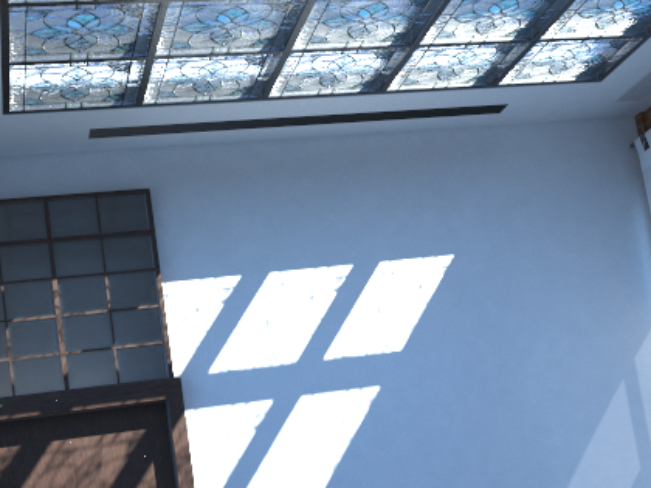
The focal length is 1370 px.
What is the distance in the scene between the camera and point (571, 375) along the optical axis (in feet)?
31.3

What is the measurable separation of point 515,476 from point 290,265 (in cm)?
210

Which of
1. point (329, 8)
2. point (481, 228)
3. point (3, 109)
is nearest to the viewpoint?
point (329, 8)

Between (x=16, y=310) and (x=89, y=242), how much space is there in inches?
24.9

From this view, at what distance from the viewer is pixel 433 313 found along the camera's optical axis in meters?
9.45

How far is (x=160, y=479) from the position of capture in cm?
883

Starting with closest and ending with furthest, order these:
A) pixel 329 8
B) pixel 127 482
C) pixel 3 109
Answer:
pixel 329 8 < pixel 3 109 < pixel 127 482

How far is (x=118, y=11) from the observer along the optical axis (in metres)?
7.13

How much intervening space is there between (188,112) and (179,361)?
1.61 meters

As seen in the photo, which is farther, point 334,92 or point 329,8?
point 334,92

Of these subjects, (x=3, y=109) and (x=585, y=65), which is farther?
(x=585, y=65)

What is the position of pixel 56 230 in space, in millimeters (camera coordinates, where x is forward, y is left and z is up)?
(9002, 1714, 85)

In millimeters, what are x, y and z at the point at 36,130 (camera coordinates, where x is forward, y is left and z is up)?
(8678, 1768, 692)

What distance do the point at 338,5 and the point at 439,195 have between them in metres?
2.55

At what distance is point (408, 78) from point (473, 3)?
114 centimetres

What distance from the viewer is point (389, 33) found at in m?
7.91

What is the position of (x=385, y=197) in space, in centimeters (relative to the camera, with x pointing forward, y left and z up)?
(959, -42, 32)

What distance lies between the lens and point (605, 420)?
9516 millimetres

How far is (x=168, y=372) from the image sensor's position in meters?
8.91

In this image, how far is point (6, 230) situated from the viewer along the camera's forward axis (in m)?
8.93

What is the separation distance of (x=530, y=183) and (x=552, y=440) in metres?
1.86

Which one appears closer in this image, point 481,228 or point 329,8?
point 329,8

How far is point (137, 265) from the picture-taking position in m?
9.05
